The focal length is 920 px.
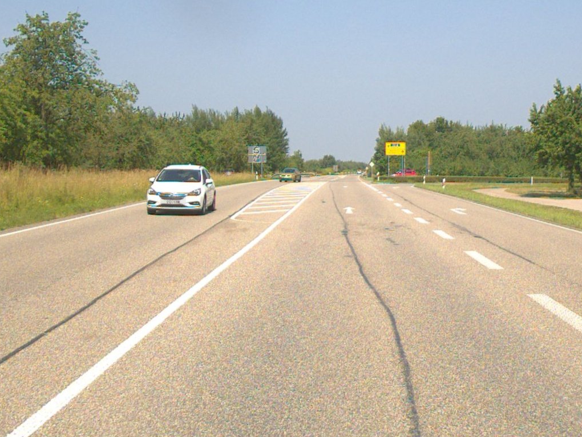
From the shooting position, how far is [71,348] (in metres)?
7.91

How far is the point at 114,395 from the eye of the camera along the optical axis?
20.7 ft

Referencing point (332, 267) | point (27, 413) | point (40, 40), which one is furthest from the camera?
point (40, 40)

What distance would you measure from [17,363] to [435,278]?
22.4ft

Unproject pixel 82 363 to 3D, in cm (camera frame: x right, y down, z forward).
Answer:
(-159, 105, 729)

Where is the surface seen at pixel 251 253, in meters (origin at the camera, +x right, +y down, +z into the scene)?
(-0.69, 0.59, 16.64)

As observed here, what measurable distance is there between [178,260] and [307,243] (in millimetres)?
4238

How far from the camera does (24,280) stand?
12.5m

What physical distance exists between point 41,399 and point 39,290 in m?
5.60

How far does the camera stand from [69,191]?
127 ft

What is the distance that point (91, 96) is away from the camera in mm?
56778

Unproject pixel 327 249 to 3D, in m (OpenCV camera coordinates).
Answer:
(0.69, 0.55, 17.48)

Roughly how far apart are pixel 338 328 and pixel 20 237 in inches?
490

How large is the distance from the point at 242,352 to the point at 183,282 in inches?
188

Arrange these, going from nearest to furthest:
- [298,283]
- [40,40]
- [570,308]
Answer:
[570,308], [298,283], [40,40]

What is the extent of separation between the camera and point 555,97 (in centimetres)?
6774

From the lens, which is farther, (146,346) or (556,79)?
(556,79)

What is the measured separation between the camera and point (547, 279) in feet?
41.1

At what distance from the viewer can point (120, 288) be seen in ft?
38.4

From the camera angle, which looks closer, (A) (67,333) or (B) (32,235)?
(A) (67,333)

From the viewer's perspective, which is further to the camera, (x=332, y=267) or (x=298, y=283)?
(x=332, y=267)

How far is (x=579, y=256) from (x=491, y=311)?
6.78 metres

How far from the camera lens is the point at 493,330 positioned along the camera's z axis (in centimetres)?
869
